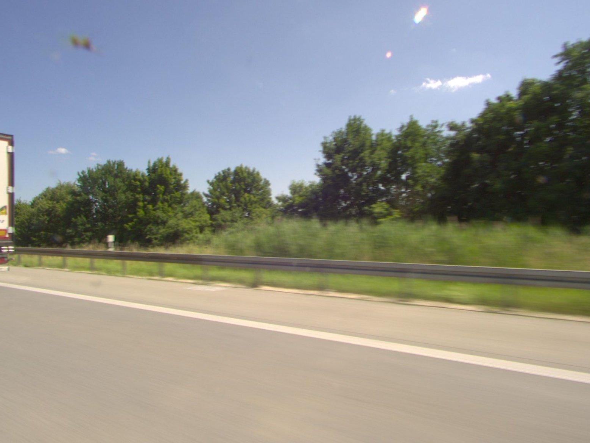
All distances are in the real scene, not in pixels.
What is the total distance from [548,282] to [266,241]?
355 inches

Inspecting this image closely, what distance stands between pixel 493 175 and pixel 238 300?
2264 cm

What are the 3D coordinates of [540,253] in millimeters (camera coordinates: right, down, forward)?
(7061, 891, 10921)

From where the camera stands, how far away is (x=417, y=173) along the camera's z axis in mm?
32314

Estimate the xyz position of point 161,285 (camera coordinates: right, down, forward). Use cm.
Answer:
(-371, 171, 1014)

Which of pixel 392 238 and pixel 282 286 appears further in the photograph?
pixel 392 238

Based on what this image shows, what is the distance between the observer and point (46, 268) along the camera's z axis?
14.6 metres

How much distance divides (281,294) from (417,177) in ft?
88.5

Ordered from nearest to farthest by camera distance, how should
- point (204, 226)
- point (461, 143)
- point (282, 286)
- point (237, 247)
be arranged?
point (282, 286), point (237, 247), point (461, 143), point (204, 226)

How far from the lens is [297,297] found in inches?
334

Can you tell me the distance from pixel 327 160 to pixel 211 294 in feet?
93.6

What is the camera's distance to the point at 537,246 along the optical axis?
10.9 metres

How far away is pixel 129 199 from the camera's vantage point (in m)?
43.2

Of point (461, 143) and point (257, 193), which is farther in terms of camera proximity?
point (257, 193)

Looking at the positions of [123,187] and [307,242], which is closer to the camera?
[307,242]

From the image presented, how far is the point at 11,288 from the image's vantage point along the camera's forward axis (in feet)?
31.4

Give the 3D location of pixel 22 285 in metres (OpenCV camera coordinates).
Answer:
(-7.52, 1.71, 9.96)

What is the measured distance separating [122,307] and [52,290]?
3.35 m

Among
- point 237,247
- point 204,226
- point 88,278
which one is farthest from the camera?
point 204,226

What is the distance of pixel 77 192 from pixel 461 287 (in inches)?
1922

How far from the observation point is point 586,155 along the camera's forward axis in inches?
911

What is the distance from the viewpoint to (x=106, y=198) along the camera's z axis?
4491cm

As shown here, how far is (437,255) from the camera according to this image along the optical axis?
37.8 feet
